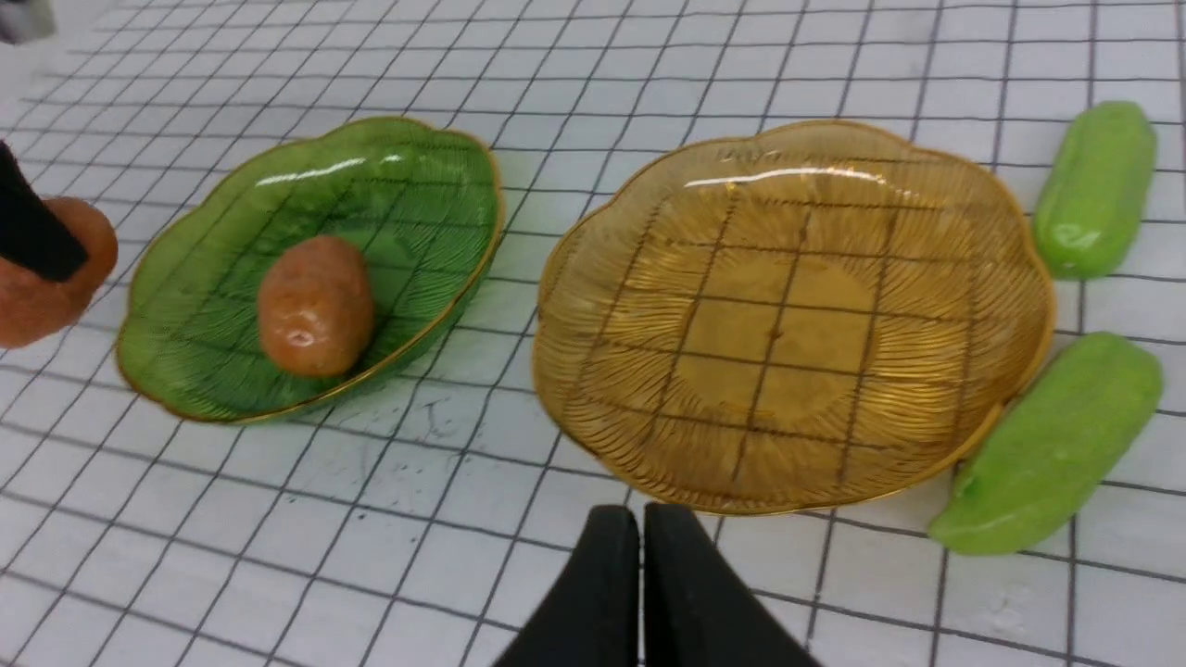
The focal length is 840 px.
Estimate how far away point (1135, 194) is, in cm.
40.6
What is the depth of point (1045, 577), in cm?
33.7
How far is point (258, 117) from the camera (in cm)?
70.2
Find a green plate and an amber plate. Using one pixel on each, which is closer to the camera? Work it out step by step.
Green plate: at (384, 183), depth ≈ 59.0 cm
Amber plate: at (797, 297), depth ≈ 45.4 cm
Depths: 45.4 < 59.0
Closer to the camera: amber plate
